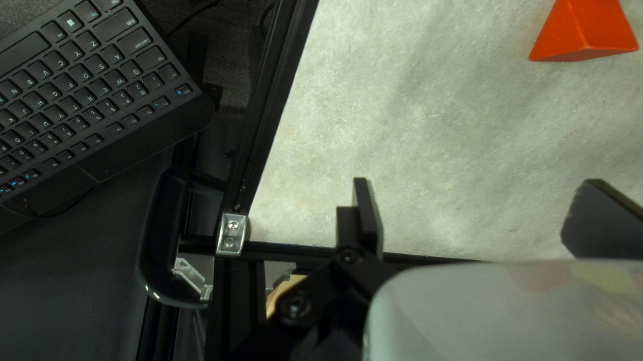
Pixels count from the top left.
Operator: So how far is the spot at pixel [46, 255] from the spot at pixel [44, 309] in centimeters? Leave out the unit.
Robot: 10.1
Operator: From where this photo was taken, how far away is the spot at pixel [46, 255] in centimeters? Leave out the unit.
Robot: 59.7
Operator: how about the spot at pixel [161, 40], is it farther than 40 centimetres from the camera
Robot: No
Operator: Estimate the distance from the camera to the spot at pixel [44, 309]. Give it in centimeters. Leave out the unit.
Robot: 53.8
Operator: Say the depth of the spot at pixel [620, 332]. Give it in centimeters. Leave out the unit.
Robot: 6.5
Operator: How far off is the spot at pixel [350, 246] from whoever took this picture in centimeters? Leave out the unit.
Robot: 11.0
